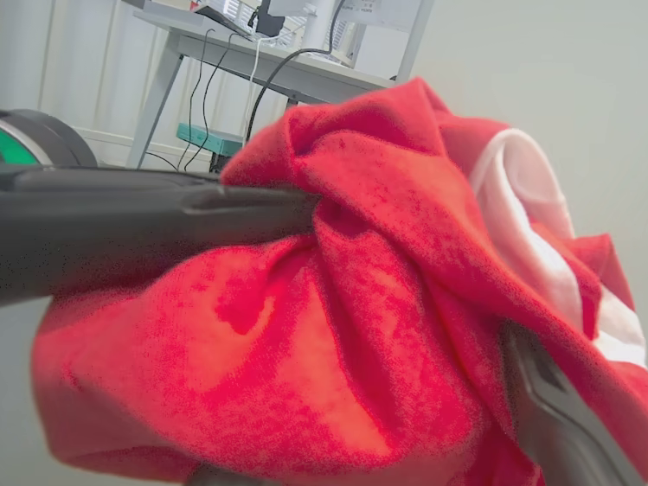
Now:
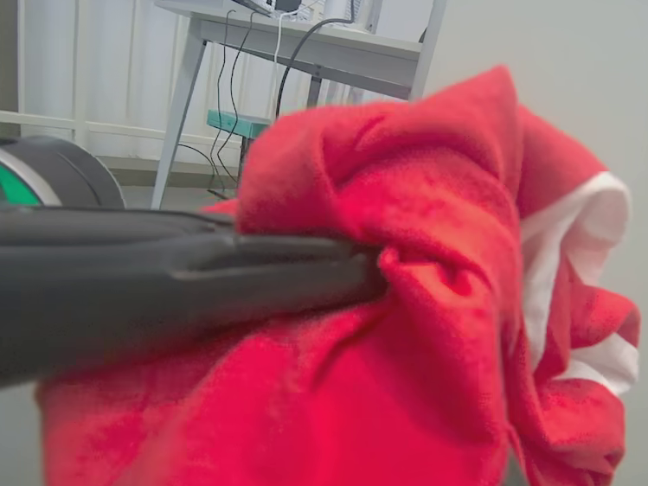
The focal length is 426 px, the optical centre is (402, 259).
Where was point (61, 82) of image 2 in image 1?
[28, 81]
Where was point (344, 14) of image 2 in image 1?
[323, 45]
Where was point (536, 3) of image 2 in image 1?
[503, 55]
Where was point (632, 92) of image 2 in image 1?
[586, 145]
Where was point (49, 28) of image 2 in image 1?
[21, 25]
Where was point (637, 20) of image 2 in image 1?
[593, 79]
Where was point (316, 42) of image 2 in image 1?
[292, 69]
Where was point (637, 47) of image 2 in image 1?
[591, 105]
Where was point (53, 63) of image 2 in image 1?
[21, 61]
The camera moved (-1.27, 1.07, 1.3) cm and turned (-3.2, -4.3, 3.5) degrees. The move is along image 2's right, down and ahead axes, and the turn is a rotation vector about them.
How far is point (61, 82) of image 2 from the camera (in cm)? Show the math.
Match in image 1: (28, 81)
Lens distortion: too large to triangulate
Estimated depth ≈ 164.9 cm
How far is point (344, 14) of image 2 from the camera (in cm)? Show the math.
Match in image 1: (323, 45)
Lens distortion: small
With the camera's turn undone = (323, 45) rotated by (3.2, 4.3, -3.5) degrees = (340, 22)
Disparity in y = 22 - 14 = 8 px, too small to triangulate
Estimated depth ≈ 92.2 cm
